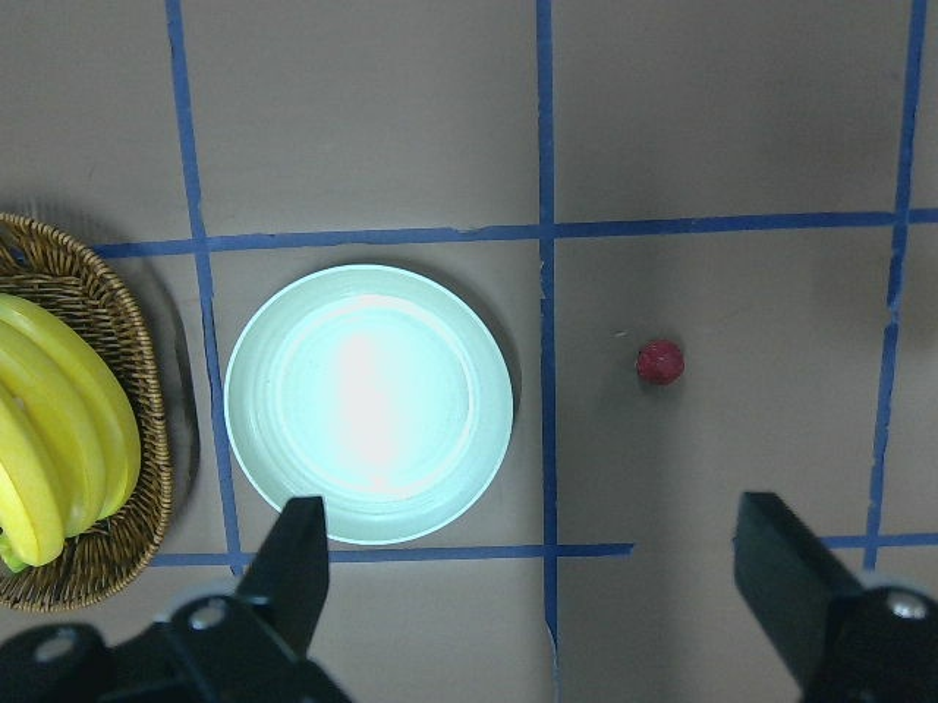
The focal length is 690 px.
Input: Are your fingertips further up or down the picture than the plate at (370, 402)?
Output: The fingertips are further down in the picture.
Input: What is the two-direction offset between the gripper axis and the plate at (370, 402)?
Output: Move 9.7 centimeters left and 6.6 centimeters down.
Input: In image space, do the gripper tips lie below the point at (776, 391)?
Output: Yes.
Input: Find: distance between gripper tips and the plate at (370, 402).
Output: The gap is 33.7 centimeters.
